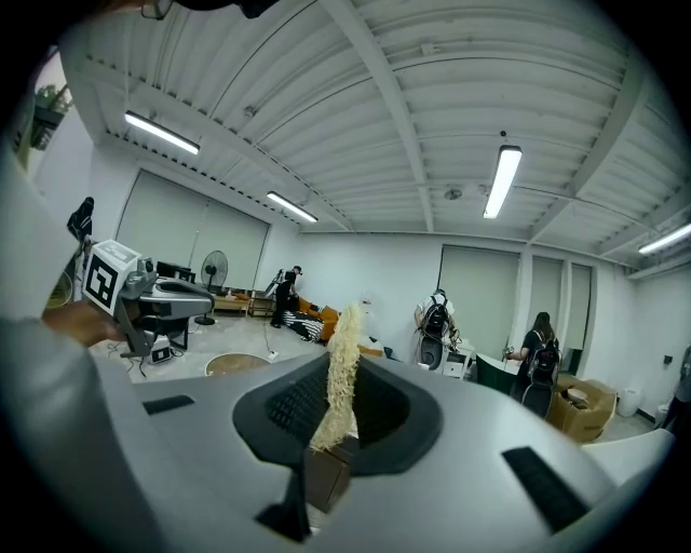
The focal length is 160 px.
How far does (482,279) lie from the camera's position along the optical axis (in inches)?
99.03

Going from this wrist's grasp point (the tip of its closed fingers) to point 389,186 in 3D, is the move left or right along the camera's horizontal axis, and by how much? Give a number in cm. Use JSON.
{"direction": "right", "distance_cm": 65.3}

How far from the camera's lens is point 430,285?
2.946 meters

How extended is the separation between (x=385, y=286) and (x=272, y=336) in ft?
8.477

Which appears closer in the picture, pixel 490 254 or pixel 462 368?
pixel 462 368

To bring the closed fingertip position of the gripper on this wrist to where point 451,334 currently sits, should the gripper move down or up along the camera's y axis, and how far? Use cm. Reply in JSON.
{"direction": "down", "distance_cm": 76.4}

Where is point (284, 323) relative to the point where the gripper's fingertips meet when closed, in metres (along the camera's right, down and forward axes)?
(-1.561, 1.219, 3.811)

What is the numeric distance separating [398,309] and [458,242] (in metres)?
1.787

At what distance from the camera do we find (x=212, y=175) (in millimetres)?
2442

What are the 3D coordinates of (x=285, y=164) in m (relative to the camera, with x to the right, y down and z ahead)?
(-0.900, -1.633, 2.082)

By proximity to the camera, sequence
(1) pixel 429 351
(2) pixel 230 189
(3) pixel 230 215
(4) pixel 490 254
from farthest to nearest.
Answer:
(3) pixel 230 215
(2) pixel 230 189
(4) pixel 490 254
(1) pixel 429 351

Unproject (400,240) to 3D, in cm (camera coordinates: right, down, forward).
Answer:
(119.1, -73.7, 342.7)

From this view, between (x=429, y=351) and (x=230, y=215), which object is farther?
(x=230, y=215)

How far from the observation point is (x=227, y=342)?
7.214ft

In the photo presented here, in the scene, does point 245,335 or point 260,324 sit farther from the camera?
point 260,324

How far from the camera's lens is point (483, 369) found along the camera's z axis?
180.1 centimetres

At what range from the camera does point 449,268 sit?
287.2cm

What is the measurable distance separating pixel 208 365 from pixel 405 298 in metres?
3.173

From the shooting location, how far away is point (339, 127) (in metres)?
1.343

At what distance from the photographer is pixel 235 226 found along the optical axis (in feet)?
11.963

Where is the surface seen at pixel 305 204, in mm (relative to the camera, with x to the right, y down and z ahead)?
(-913, -1552, 3423)

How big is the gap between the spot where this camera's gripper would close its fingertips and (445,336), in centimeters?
238.6

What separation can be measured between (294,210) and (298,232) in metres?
2.230

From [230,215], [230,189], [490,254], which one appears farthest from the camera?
[230,215]

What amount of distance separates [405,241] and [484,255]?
5.317 ft

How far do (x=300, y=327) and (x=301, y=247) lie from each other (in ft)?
8.315

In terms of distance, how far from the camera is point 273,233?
436.0 cm
